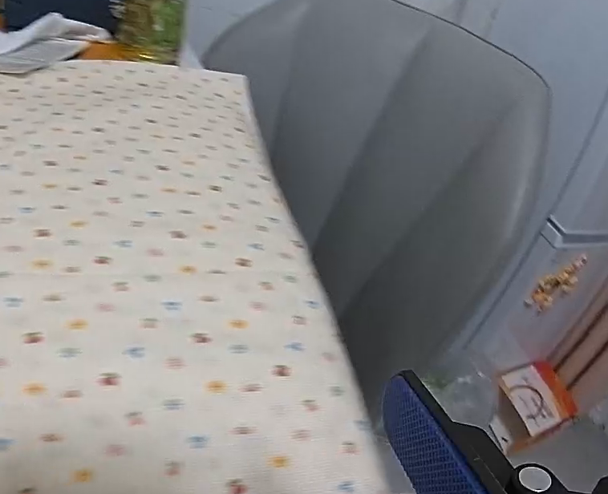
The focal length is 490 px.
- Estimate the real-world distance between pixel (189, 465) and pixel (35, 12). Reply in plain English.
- 62 centimeters
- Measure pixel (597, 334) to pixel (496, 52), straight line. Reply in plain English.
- About 109 centimeters, straight-line.
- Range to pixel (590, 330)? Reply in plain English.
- It's about 129 centimeters away.
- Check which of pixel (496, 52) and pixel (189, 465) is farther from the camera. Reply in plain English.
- The farther one is pixel (496, 52).
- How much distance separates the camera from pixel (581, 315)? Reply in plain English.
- 132 centimeters or so.
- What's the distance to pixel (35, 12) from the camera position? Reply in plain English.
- The camera is 54 centimeters from pixel (35, 12).
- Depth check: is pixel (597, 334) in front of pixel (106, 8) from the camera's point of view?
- No.
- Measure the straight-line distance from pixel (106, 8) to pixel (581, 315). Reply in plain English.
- It comes to 143 centimeters.
